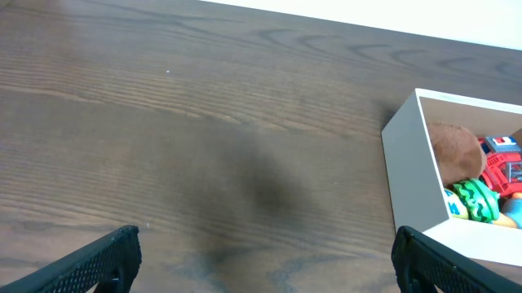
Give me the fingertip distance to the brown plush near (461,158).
~335 mm

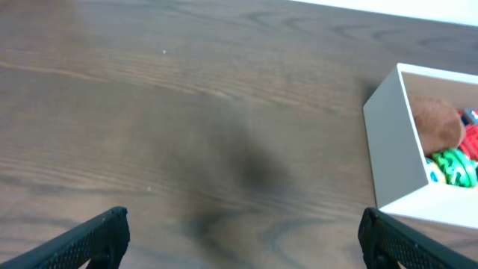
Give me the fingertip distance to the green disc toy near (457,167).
~327 mm

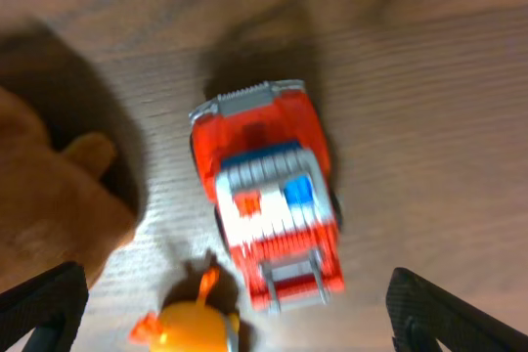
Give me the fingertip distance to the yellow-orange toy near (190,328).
~112 mm

